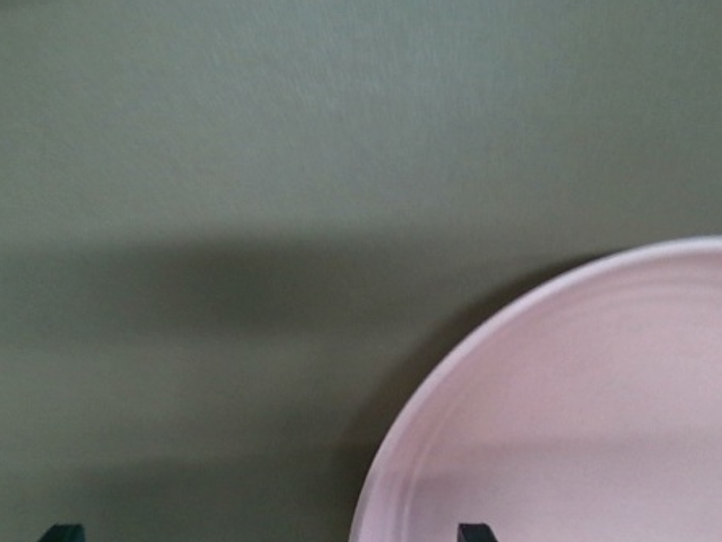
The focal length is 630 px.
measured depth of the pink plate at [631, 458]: 8.1 inches
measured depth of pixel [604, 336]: 7.7 inches
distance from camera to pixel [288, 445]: 7.6 inches
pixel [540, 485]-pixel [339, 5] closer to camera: pixel [339, 5]
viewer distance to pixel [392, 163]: 7.2 inches
